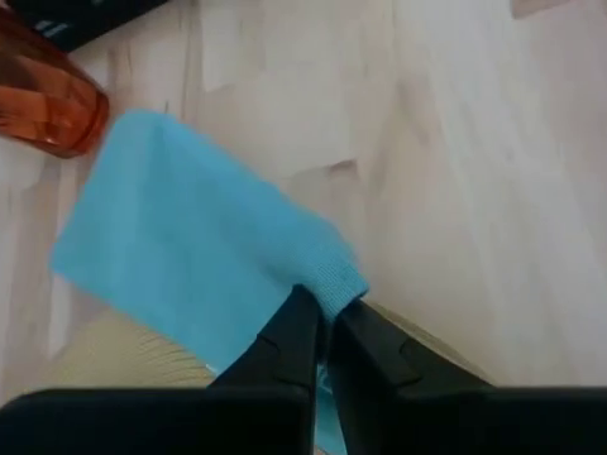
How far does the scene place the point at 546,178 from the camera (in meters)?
0.181

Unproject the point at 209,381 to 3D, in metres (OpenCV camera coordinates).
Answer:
(-0.048, 0.078, 0.205)

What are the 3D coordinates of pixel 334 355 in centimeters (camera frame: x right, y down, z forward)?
(0.7, 2.7, 8.8)

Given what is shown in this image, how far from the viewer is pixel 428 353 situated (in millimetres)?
69

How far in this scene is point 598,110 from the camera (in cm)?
18.1

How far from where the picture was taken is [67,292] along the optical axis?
0.264 m

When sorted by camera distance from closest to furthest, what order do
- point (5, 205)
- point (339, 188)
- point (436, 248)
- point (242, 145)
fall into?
point (436, 248), point (339, 188), point (242, 145), point (5, 205)

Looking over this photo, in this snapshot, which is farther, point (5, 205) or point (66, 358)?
point (5, 205)

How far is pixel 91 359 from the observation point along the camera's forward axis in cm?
24.0

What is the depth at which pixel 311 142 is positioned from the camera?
0.227m

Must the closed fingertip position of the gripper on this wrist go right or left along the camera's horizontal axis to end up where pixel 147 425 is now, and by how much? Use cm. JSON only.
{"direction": "left", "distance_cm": 1.7}

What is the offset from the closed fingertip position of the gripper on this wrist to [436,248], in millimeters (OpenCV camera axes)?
(56, -10, 80)

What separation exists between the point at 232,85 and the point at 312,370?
0.756 ft

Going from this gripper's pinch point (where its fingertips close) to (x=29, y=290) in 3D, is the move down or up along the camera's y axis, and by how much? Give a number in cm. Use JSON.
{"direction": "down", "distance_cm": 2.6}

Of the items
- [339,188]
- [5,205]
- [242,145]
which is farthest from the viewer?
[5,205]

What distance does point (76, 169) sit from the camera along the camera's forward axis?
0.960 ft

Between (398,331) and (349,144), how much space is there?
15.4 centimetres

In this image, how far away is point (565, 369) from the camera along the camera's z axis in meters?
0.161

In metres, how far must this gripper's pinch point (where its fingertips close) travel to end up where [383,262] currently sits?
0.093

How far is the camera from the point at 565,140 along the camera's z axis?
0.183 meters

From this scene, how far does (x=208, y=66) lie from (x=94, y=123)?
0.096 meters

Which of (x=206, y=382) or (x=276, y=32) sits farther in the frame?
(x=276, y=32)

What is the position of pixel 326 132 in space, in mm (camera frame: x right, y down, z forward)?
(12, -52, 225)

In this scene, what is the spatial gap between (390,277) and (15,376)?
0.257m

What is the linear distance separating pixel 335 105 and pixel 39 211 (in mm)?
234

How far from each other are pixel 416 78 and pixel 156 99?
175mm
